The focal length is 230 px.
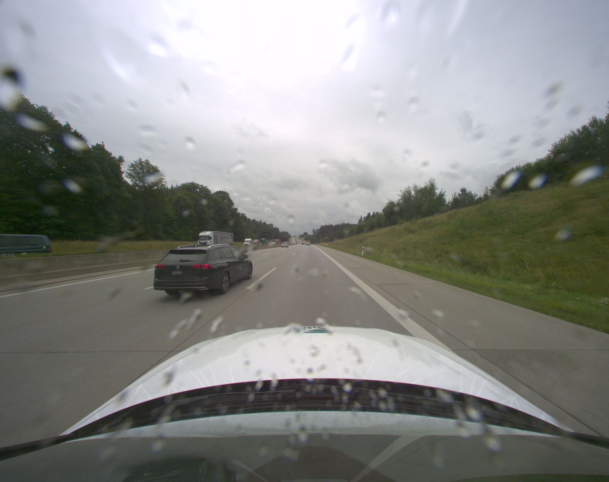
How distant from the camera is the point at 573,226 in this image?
1157 cm

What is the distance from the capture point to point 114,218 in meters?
52.8

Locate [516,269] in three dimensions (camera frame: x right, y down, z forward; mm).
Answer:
(8856, 1269, 9731)

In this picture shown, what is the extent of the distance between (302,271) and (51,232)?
52989mm

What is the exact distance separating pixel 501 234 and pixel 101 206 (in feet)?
227

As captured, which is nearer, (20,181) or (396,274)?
(396,274)

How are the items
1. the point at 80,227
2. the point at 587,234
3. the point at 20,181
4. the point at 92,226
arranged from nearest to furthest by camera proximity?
the point at 587,234 → the point at 20,181 → the point at 80,227 → the point at 92,226

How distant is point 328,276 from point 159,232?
75.8 metres

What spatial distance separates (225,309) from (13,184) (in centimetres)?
5880

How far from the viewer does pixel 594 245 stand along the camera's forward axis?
30.0ft

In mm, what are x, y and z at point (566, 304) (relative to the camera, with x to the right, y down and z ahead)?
(5954, 1472, 5263)

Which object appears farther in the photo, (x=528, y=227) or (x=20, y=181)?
(x=20, y=181)

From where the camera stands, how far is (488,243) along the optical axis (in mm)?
14232

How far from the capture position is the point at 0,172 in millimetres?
35912

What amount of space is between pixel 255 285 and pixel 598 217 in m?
16.4

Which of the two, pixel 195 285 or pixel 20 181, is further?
pixel 20 181

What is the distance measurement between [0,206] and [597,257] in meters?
66.0

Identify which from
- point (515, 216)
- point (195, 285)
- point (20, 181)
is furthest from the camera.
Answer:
point (20, 181)

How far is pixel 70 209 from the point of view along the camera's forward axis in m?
47.4

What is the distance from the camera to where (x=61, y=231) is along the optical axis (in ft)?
141

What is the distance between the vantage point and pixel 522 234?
13.2 metres

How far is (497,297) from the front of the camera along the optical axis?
5.92 meters

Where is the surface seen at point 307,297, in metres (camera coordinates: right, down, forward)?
(-0.03, 1.53, 6.13)
